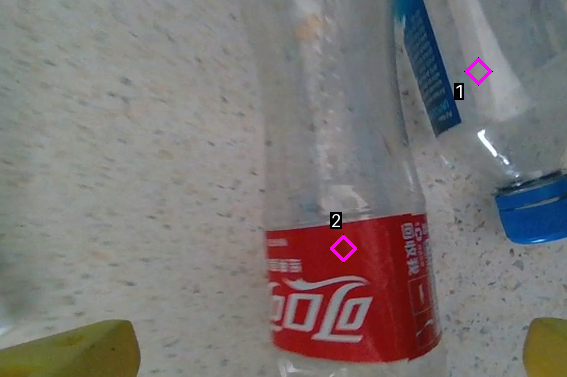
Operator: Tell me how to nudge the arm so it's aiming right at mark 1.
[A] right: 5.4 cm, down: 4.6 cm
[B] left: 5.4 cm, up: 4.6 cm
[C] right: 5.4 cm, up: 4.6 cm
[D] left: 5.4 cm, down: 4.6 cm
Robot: C
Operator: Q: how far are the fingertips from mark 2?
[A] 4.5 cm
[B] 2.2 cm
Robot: A
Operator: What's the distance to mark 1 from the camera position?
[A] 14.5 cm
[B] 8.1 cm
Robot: A
